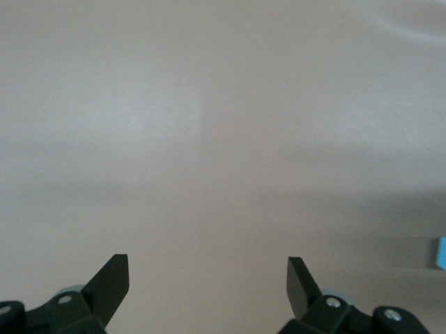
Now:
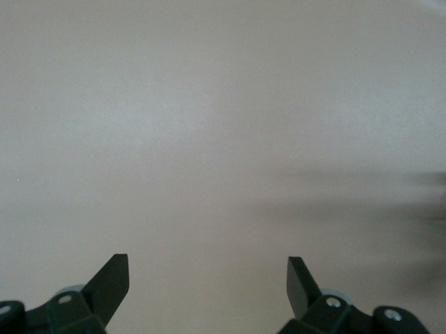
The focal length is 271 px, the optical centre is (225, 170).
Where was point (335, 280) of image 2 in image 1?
[271, 324]
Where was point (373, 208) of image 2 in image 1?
[315, 249]
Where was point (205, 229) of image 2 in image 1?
[132, 260]
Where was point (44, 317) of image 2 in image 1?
on the gripper
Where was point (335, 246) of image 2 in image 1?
[271, 288]
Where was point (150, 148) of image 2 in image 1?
[74, 172]
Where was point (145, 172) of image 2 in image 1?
[69, 197]
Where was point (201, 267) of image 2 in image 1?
[127, 300]
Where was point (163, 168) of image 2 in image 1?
[88, 194]
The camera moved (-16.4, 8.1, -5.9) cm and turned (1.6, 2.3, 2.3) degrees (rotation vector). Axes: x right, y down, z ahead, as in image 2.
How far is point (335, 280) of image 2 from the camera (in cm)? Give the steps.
Match in image 1: (271, 324)
Lens distortion: small
Without the rotation = (271, 324) rotated by (-1.6, -2.3, -2.3) degrees = (267, 331)
Shift in x = 267 - 335 = -68 px
Pixels from centre = 267 - 225 = 42 px
Depth = (focal length * move right - pixels from centre * move ahead) / shift = (271 * (-16.4) - 42 * (-5.9)) / (-68) = (-4444.4 - (-247.8)) / (-68) = -4196.6 / (-68) = 61.7 cm
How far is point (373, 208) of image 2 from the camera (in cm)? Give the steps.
Match in image 1: (315, 249)
Lens distortion: small
Without the rotation = (315, 249) rotated by (-1.6, -2.3, -2.3) degrees = (307, 253)
Shift in x = 307 - 373 = -66 px
Pixels from centre = 307 - 225 = 82 px
Depth = (focal length * move right - pixels from centre * move ahead) / shift = (271 * (-16.4) - 82 * (-5.9)) / (-66) = (-4444.4 - (-483.8)) / (-66) = -3960.6 / (-66) = 60.0 cm
